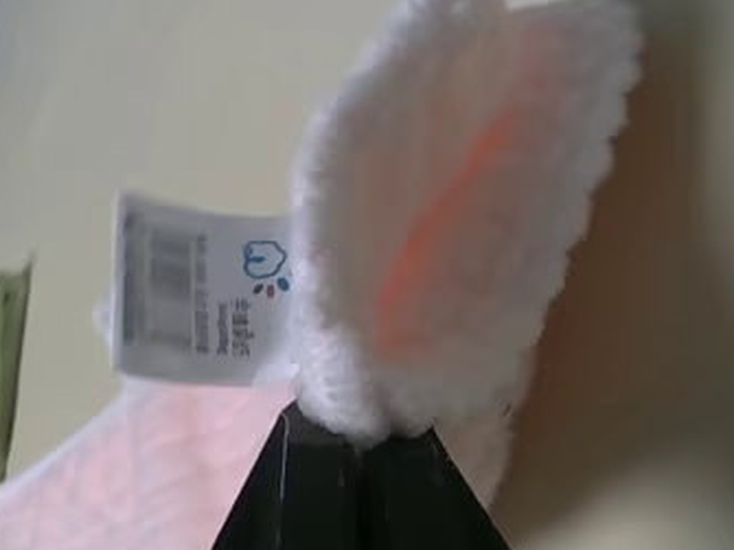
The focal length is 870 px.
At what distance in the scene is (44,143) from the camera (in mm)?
672

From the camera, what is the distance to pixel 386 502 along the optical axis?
94mm

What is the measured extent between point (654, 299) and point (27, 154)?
69.2cm

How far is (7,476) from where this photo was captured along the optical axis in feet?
1.782

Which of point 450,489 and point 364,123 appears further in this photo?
point 364,123

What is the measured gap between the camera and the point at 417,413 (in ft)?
0.363

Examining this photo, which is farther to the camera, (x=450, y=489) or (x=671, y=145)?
(x=671, y=145)

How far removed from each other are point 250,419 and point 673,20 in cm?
14.4

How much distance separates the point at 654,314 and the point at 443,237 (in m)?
0.038

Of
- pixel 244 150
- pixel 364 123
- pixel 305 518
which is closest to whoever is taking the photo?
pixel 305 518

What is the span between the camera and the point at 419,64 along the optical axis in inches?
5.32

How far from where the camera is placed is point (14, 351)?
0.575 meters

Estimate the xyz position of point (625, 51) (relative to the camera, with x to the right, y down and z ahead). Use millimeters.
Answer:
(42, -37, 152)

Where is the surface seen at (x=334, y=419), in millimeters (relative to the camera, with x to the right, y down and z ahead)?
(-4, 18, 108)

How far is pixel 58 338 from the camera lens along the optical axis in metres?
0.497

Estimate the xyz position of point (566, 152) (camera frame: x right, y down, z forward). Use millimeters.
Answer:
(31, -19, 144)

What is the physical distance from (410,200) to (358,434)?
0.043 meters

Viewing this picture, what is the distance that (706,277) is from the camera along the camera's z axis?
141mm

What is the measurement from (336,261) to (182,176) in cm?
25.7

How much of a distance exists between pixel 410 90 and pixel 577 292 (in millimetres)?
54

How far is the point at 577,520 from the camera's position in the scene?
0.149 m

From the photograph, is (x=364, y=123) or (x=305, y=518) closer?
(x=305, y=518)

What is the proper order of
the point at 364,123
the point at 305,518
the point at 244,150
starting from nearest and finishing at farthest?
the point at 305,518, the point at 364,123, the point at 244,150
